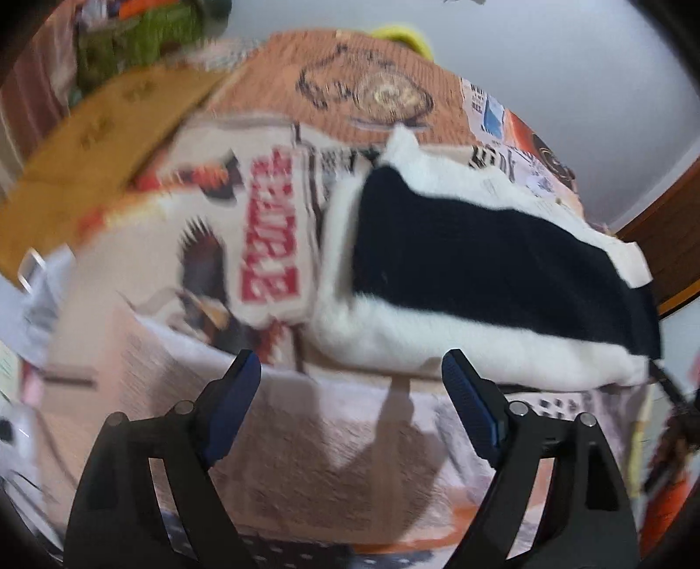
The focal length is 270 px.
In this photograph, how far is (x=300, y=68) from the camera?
337 millimetres

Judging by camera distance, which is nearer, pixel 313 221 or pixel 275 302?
pixel 275 302

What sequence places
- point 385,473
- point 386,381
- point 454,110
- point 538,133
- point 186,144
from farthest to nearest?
point 538,133
point 454,110
point 186,144
point 386,381
point 385,473

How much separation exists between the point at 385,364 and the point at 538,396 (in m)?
0.12

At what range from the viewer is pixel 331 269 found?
6.29 inches

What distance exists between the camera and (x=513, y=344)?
5.76 inches

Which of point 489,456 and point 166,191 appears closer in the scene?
point 489,456

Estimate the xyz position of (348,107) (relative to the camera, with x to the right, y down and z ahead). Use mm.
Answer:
(-2, -267, 346)

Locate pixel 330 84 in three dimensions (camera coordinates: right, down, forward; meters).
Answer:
(-0.032, -0.319, 0.347)

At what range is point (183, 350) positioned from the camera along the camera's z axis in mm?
124

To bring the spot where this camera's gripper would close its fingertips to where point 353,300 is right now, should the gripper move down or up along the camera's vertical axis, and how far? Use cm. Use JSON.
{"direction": "up", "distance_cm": 2.6}

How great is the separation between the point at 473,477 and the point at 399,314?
0.361 ft

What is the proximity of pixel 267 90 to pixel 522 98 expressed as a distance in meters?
1.40

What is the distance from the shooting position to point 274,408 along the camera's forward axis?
13.3cm

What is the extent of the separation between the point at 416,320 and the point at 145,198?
0.21m

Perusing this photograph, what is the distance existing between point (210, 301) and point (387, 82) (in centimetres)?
44.3

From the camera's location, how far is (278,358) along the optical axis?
14.6 centimetres

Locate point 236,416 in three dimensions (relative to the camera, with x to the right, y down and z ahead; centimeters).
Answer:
(-4.0, 4.7, 8.0)

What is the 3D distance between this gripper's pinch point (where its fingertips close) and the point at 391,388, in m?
0.04

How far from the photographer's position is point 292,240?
0.622 ft

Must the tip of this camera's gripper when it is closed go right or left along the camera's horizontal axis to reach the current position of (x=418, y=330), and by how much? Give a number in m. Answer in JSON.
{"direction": "right", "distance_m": 0.036}

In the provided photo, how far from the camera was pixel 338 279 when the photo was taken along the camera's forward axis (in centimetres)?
15.5

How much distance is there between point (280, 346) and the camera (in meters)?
0.15

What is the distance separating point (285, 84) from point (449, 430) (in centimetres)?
44.8

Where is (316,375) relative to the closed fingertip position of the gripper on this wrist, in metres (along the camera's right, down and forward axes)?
(-0.019, 0.018, 0.015)

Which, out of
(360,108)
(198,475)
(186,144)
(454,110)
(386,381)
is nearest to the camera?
(198,475)

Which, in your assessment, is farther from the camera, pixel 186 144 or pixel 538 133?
pixel 538 133
